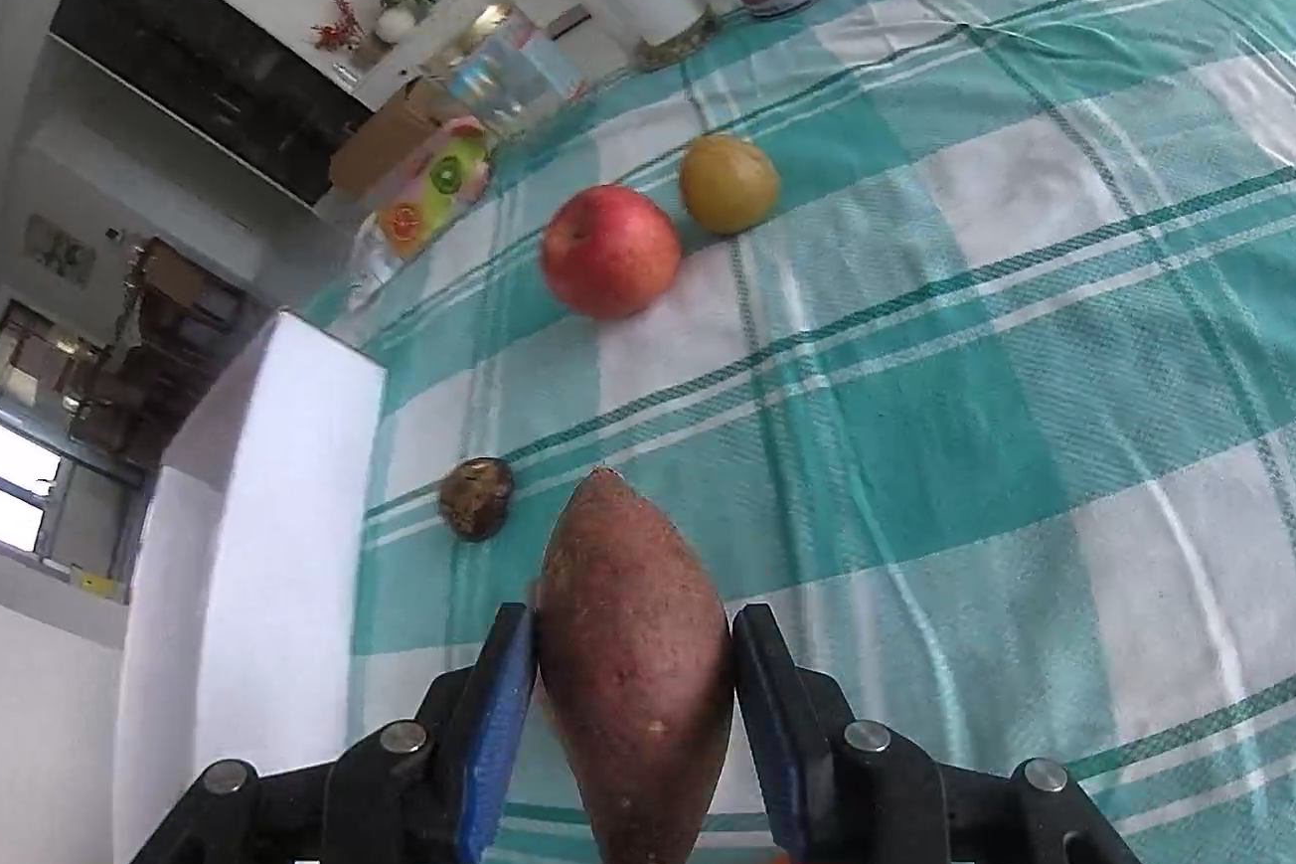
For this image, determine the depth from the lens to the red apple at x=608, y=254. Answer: In this image, the depth of the red apple at x=608, y=254 is roughly 26 cm.
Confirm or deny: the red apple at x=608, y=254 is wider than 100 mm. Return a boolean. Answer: False
